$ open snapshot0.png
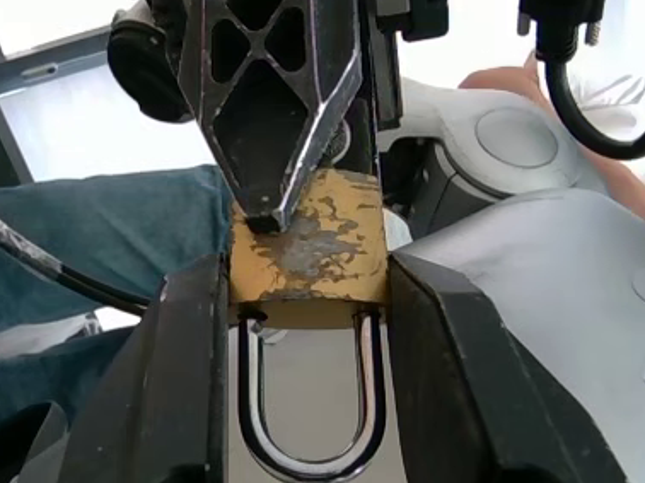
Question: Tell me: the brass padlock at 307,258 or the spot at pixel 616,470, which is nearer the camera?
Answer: the spot at pixel 616,470

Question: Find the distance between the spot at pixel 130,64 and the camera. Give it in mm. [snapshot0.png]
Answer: approximately 195 mm

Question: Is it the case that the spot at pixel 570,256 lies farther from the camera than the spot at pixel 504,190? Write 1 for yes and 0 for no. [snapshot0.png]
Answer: 0

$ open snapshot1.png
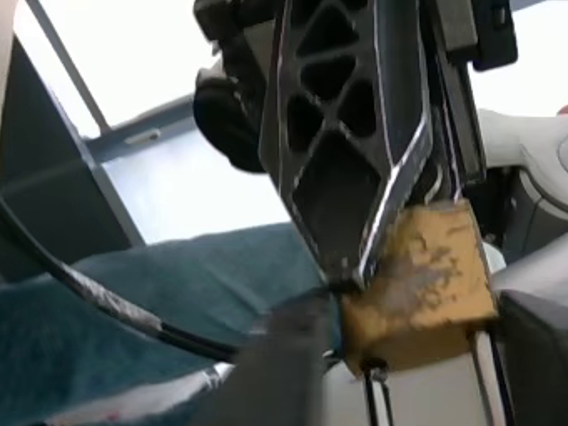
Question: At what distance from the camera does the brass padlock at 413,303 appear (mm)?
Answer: approximately 106 mm

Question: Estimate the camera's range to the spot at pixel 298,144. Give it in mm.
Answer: approximately 104 mm

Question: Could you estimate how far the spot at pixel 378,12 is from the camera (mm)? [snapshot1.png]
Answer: approximately 108 mm

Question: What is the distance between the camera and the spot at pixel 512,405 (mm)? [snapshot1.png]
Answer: approximately 97 mm

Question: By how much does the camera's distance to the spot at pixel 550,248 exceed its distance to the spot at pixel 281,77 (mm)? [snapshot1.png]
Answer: approximately 141 mm

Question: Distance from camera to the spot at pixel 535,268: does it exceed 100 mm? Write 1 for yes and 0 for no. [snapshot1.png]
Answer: 1

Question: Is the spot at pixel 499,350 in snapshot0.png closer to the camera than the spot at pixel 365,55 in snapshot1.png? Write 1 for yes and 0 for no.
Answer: 1

